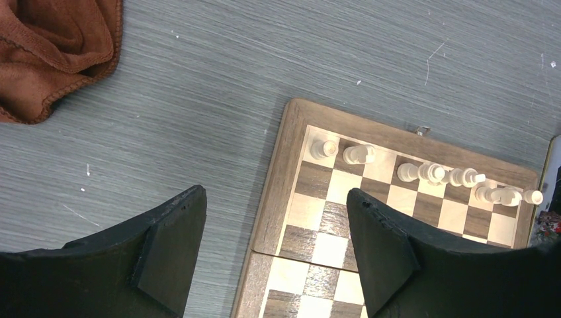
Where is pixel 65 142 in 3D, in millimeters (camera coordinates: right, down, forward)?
(-187, -16, 246)

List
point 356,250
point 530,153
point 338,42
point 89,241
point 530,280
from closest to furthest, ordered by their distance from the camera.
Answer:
1. point 530,280
2. point 89,241
3. point 356,250
4. point 338,42
5. point 530,153

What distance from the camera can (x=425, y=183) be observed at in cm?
28.4

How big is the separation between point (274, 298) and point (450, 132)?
0.26 meters

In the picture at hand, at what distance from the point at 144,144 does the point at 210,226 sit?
9.7cm

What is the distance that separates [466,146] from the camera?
324 millimetres

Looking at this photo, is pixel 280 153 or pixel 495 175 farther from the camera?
pixel 495 175

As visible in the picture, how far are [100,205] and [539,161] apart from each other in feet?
1.58

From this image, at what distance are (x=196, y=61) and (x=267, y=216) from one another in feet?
0.52

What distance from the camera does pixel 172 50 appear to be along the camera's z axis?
26.6cm

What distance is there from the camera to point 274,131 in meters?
0.28

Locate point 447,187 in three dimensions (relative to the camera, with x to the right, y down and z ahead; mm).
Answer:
(170, 27, 289)

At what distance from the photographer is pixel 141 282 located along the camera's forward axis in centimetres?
8.0

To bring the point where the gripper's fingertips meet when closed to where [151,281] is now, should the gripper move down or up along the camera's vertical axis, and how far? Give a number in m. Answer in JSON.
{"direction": "down", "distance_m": 0.019}

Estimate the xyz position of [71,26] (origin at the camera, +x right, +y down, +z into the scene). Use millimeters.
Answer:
(-175, -113, 236)

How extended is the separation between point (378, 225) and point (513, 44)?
1.247 ft

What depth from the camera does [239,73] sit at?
27.7 cm

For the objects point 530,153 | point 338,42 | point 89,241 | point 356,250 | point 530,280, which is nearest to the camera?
point 530,280

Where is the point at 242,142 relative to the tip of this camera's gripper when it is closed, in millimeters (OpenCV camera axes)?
(-34, -36, 126)

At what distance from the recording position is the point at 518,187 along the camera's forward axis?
12.03 inches

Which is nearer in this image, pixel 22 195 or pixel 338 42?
pixel 22 195

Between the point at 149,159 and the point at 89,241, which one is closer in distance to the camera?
the point at 89,241

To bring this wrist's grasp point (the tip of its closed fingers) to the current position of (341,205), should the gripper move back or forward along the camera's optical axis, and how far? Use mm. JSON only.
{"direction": "forward", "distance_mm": 117}

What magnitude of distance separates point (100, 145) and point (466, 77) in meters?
0.39

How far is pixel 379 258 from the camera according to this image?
10.0 centimetres

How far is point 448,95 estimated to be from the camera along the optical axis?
32.1 cm

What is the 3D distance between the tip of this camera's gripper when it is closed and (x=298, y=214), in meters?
0.11
